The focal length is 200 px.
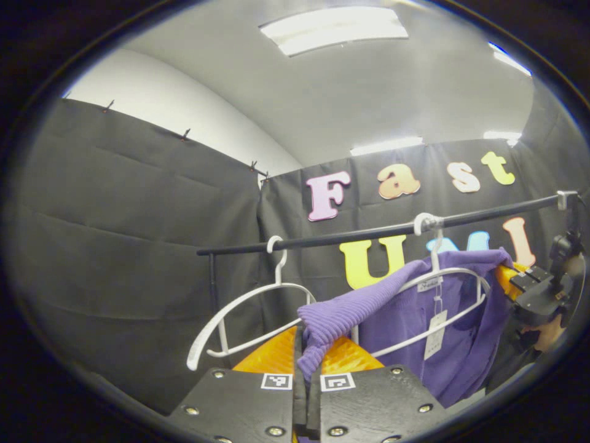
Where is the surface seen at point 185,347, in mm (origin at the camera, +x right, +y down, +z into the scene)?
(-547, 697, 659)

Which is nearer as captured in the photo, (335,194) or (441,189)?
(441,189)

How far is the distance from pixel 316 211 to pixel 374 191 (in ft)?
1.231

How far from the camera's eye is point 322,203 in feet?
3.884

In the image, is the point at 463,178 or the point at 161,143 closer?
the point at 463,178

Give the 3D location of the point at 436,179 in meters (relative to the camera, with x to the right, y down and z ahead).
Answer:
(0.744, -0.250, 0.819)

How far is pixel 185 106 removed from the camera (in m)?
1.315

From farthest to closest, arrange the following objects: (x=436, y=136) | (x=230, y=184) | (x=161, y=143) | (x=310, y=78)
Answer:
1. (x=436, y=136)
2. (x=310, y=78)
3. (x=230, y=184)
4. (x=161, y=143)

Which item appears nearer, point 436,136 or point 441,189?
point 441,189

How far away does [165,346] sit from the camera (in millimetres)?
576

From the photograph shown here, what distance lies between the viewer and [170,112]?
1173mm

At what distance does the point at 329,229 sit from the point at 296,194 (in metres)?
0.398

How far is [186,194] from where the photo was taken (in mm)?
966

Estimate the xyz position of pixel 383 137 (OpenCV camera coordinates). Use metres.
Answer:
(1.219, -1.324, 2.296)

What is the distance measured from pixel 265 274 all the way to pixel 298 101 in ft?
6.983

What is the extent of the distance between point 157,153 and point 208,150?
0.395 meters

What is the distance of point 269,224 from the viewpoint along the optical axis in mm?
1283

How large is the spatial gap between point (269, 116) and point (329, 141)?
95.9cm

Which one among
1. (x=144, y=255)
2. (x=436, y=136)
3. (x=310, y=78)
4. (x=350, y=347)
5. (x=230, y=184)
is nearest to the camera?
(x=350, y=347)

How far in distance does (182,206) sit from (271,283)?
0.712 meters

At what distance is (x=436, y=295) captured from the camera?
216 millimetres

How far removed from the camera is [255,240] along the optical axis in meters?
1.300

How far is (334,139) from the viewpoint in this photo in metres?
2.568
